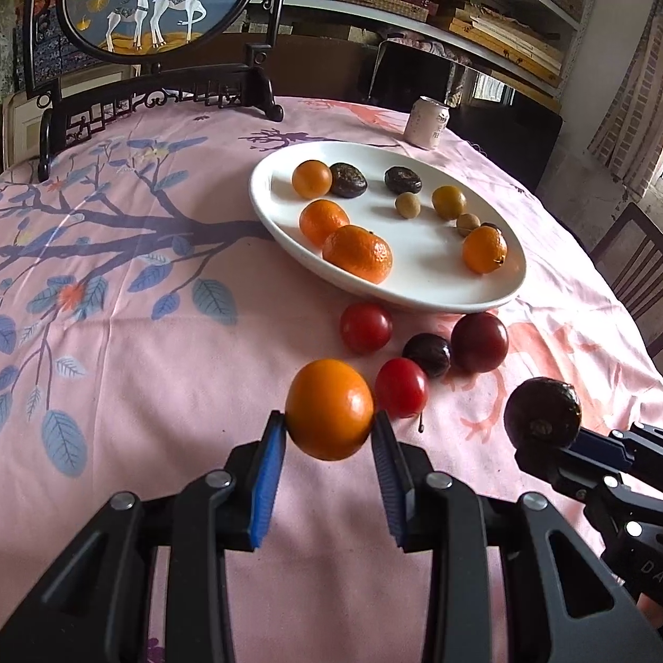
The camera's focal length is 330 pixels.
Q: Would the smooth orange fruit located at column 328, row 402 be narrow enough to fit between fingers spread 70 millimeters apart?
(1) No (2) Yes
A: (2)
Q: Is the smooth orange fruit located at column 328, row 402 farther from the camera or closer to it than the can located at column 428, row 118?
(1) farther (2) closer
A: (2)
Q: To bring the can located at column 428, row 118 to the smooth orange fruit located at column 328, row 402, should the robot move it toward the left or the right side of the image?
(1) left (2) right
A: (1)
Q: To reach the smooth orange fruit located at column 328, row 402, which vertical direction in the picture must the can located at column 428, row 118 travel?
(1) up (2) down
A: (2)
